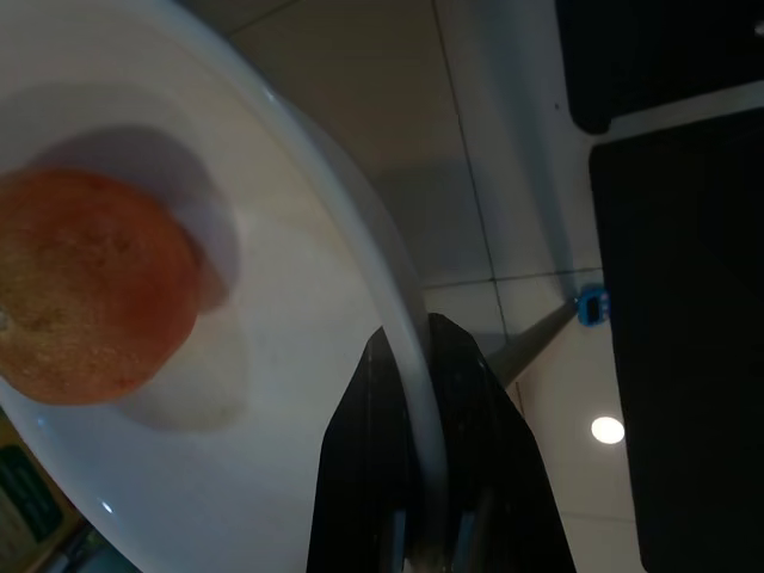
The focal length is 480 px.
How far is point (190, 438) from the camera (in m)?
0.162
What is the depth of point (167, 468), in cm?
16.3
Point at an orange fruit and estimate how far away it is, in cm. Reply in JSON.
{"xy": [90, 287], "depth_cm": 11.6}
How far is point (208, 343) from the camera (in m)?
0.152
